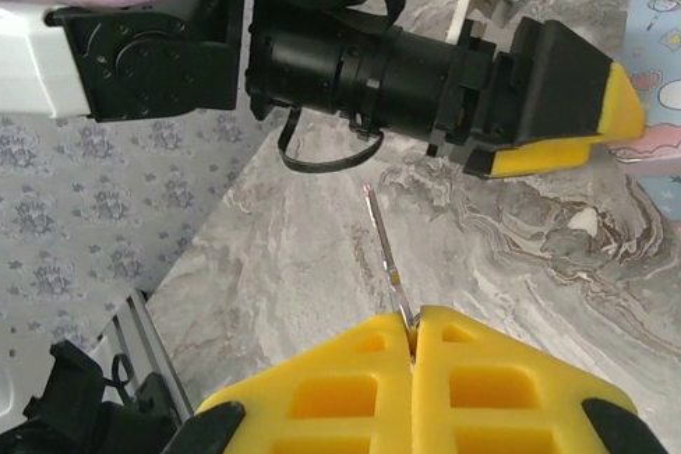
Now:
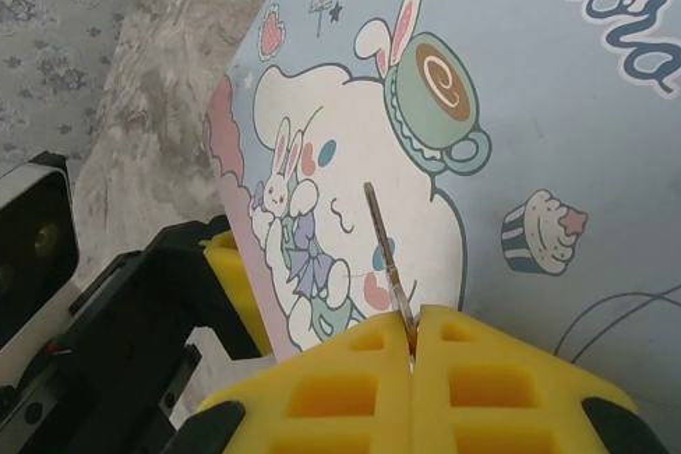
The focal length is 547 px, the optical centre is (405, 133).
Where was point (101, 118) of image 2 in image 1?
hidden
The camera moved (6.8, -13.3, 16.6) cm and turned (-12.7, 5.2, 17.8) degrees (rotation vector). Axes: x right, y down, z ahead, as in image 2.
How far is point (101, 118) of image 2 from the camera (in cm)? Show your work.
Same point in image 1: hidden, so can't triangulate
Depth by eye ≈ 56.0 cm
